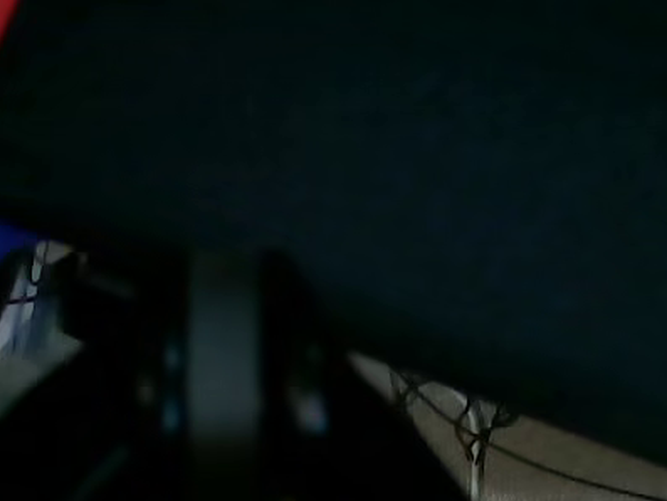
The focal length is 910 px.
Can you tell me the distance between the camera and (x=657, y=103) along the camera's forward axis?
0.596 feet

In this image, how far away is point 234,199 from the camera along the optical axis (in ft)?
0.66

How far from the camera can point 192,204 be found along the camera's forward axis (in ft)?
0.67

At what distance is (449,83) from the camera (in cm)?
18.9

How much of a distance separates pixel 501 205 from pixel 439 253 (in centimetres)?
1.5

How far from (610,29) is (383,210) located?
5.3 cm

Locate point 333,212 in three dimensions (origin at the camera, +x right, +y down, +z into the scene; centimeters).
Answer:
(-0.1, -0.8, 19.6)

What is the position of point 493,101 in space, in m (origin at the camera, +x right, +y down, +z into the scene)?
(0.030, -0.028, 0.188)

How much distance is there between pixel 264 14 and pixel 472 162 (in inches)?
2.07

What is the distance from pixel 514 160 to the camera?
7.40 inches

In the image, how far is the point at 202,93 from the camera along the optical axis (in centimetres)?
20.0

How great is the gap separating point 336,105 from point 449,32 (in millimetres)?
26

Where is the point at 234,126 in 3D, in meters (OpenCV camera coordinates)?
(-0.022, -0.026, 0.199)

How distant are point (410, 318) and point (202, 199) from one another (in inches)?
2.06

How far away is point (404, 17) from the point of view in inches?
7.45

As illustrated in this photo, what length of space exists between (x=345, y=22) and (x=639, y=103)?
0.191ft

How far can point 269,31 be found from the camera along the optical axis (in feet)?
0.64

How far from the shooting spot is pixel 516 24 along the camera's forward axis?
185 millimetres
